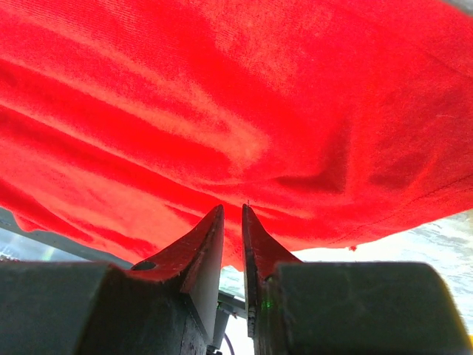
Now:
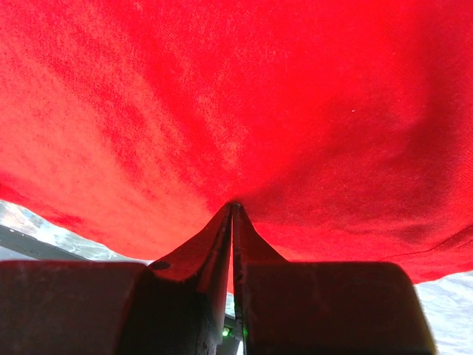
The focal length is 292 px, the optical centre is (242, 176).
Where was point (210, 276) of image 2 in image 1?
on the gripper
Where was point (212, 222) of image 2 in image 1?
on the gripper
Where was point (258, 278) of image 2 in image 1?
on the gripper
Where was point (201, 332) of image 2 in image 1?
on the gripper
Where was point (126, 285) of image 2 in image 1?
on the gripper
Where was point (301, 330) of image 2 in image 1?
on the gripper
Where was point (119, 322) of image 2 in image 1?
on the gripper
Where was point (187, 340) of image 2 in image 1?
on the gripper
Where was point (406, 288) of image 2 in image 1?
on the gripper
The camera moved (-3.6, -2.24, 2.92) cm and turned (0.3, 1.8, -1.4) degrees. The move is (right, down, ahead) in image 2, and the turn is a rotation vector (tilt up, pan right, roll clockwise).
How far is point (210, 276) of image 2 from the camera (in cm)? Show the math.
In image 1: it moves with the camera, so can't triangulate
Estimated depth ~ 7.1 cm
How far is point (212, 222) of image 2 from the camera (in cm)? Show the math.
In image 1: it moves with the camera, so can't triangulate
Estimated depth ~ 11.9 cm
